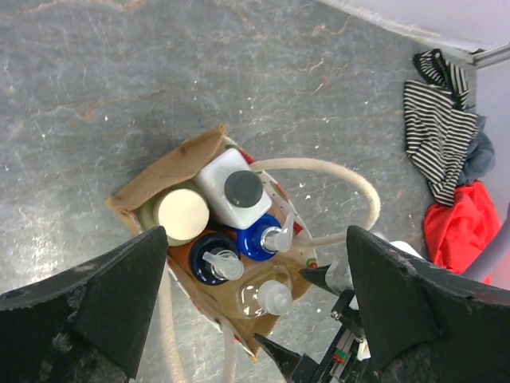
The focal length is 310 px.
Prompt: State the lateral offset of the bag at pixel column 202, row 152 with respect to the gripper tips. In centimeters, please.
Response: Left by 5.5 centimeters

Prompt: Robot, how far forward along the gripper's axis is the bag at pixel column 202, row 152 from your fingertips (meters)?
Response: 0.156 meters

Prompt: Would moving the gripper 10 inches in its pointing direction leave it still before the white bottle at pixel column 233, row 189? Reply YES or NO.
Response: NO

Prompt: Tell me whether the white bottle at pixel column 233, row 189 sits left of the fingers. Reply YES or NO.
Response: YES

